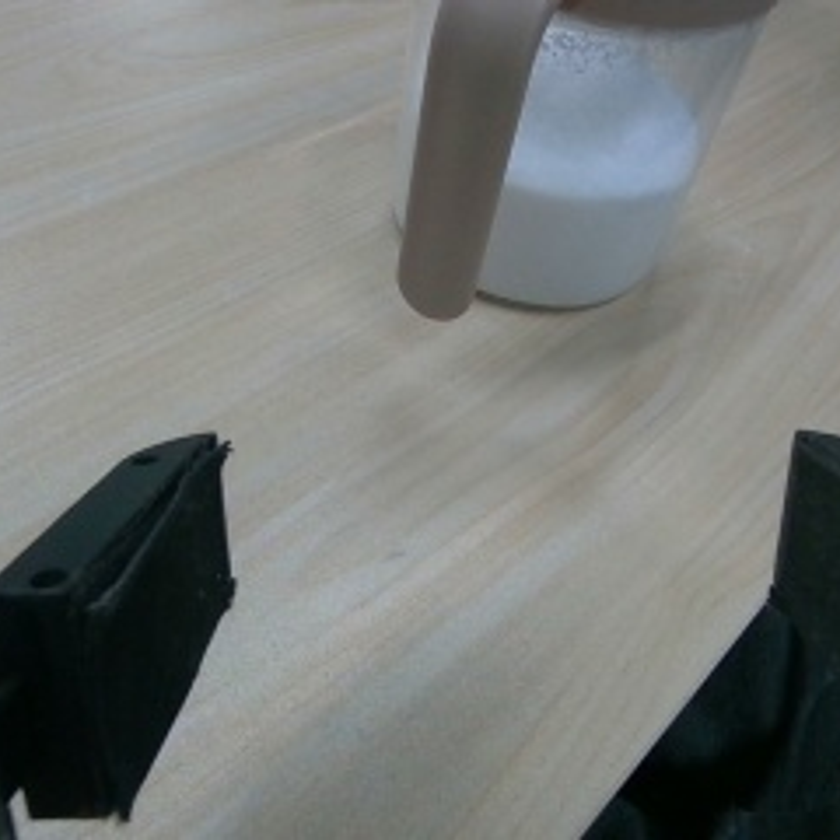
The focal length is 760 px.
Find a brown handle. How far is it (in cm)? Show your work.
Position in the image: (446, 253)
Edge pixels: (419, 137), (507, 163)
Size in the image = √((507 − 419)² + (163 − 137)²) = 92 px
Real size ≈ 1.7 cm
Distance from the camera = focal length × real size ÷ size in the image = 760 × 1.7 ÷ 92 = 14.0 cm
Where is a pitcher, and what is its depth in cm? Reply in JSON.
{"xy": [572, 92], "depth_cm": 15.9}
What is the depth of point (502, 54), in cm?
12.7
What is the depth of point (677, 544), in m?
0.165
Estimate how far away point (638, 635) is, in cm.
15.1
